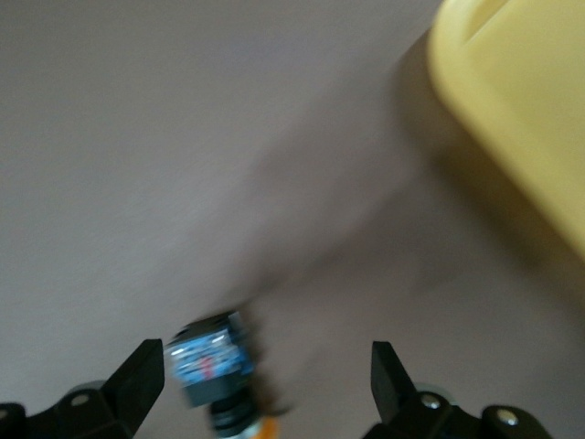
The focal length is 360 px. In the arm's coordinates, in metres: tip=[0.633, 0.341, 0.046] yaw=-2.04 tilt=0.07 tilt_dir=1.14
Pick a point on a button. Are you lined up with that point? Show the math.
Button: at (216, 367)
Spot straight below the gripper: (281, 310)
Error right in the picture ≈ -0.032 m
Error up in the picture ≈ -0.019 m
Picture right, in the arm's axes = (cos(yaw), sin(yaw)) = (cos(-2.04), sin(-2.04)) = (-0.452, -0.892)
Picture up, in the arm's axes = (-sin(yaw), cos(yaw)) = (0.892, -0.452)
Move = error right × picture right + error up × picture up = -0.032 × (-0.452, -0.892) + (-0.019) × (0.892, -0.452) = (-0.002, 0.037) m
Goal = tip + move = (0.633, 0.341) + (-0.002, 0.037) = (0.631, 0.378) m
Length of the move = √((-0.002)² + 0.037²) = 0.037 m
Lined up (within 0.02 m)? 0.037 ≥ 0.02, so no
